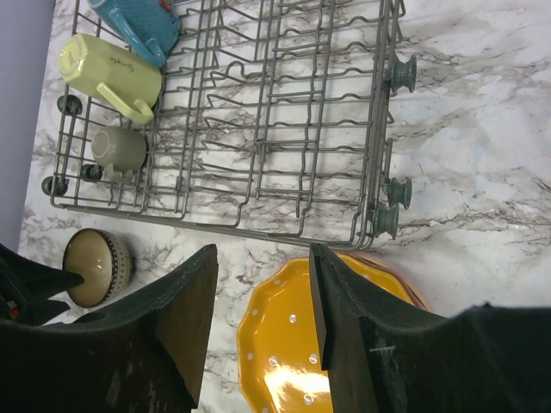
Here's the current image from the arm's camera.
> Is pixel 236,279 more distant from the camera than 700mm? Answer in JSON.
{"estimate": false}
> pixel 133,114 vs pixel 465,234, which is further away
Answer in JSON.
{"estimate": "pixel 133,114"}
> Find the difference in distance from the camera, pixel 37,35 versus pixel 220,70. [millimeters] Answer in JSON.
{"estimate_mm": 208}
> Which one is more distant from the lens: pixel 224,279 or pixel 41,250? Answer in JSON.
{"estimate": "pixel 41,250"}
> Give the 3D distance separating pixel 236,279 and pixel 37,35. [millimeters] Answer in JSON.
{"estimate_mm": 663}
